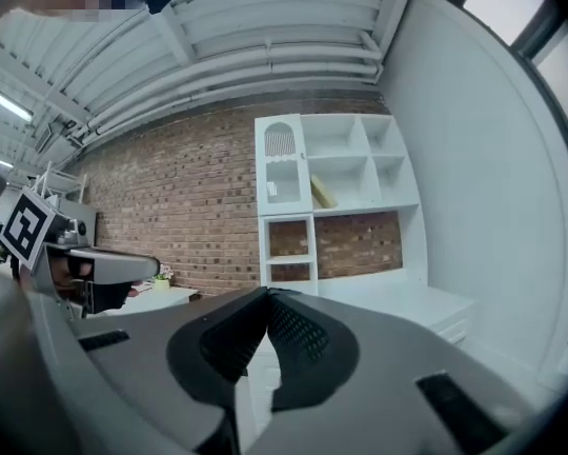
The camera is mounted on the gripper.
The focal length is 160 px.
Prompt: Point to a book, then give the depth in centimeters. Not visible? Then just say "absent".
Response: 322,193, 88.5 cm

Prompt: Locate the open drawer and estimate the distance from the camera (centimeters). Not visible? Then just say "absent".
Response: absent

